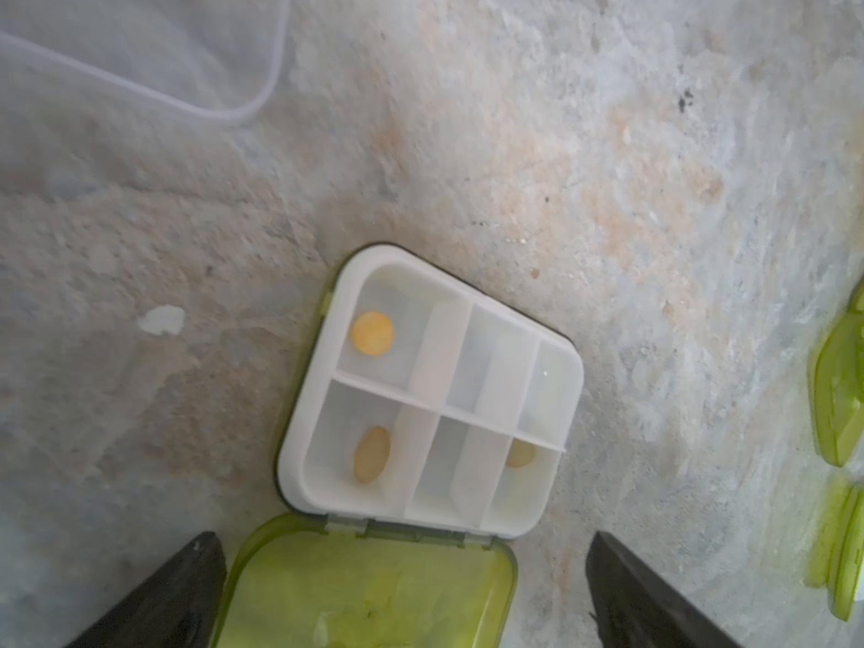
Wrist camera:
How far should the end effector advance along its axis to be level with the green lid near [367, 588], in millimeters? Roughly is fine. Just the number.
10
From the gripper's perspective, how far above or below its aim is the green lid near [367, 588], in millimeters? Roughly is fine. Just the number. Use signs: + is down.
33
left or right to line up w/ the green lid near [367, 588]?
left
